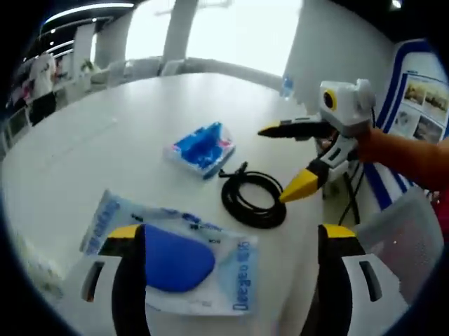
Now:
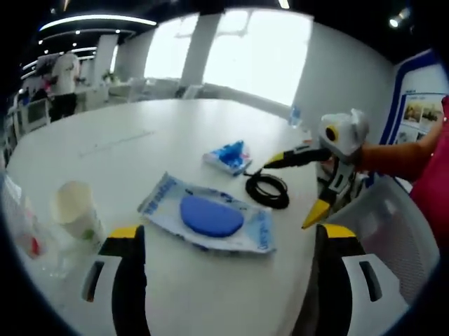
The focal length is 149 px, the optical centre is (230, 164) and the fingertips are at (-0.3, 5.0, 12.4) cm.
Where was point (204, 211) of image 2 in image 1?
[157, 251]
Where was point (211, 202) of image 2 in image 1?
[168, 233]
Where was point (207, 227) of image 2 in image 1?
[160, 279]
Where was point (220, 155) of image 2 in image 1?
[184, 150]
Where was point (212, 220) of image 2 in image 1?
[168, 265]
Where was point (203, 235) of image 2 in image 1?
[156, 289]
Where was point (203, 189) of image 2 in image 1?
[156, 211]
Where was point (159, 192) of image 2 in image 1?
[99, 223]
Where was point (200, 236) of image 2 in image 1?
[151, 292]
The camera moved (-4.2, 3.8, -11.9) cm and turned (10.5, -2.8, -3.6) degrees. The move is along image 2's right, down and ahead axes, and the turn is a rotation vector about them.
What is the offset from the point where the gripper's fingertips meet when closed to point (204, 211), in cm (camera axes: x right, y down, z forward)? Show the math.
In image 1: (157, 251)
Lens distortion: too large to triangulate
Depth by eye ≈ 23.5 cm
Right of the camera ≈ -4.3 cm
Down from the camera ≈ 7.8 cm
From the fingertips = (right, down, depth) - fingertips = (-4.3, 7.8, 23.5) - (-0.3, 5.0, 12.4) = (-4.0, 2.8, 11.1) cm
If I closed now, would that point be between the fingertips? no
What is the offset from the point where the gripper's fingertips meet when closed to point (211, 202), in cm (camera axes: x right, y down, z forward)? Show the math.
In image 1: (168, 233)
Lens distortion: too large to triangulate
Depth by eye ≈ 26.2 cm
Right of the camera ≈ -3.4 cm
Down from the camera ≈ 6.9 cm
From the fingertips = (right, down, depth) - fingertips = (-3.4, 6.9, 26.2) - (-0.3, 5.0, 12.4) = (-3.1, 1.9, 13.8) cm
If I closed now, would that point be between the fingertips? no
